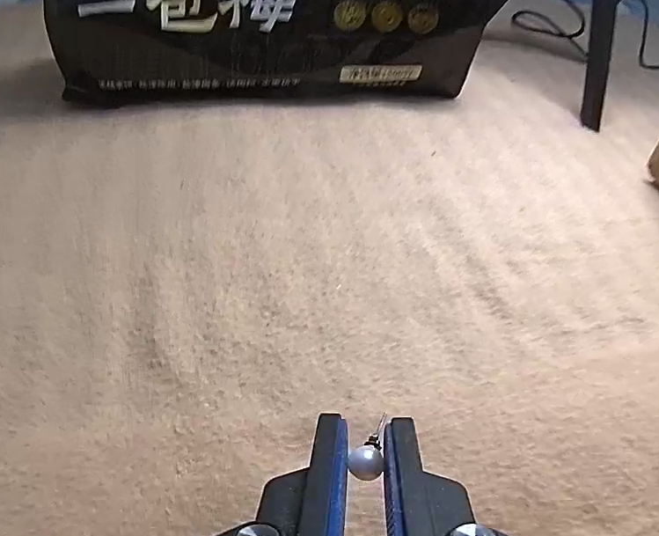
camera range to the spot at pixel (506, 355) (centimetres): 19
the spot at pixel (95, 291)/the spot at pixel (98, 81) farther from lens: spot at pixel (98, 81)
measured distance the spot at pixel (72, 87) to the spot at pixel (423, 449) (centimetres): 26
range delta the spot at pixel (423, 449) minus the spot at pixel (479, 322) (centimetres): -4
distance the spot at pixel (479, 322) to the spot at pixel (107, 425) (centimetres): 13
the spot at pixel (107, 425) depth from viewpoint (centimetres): 15
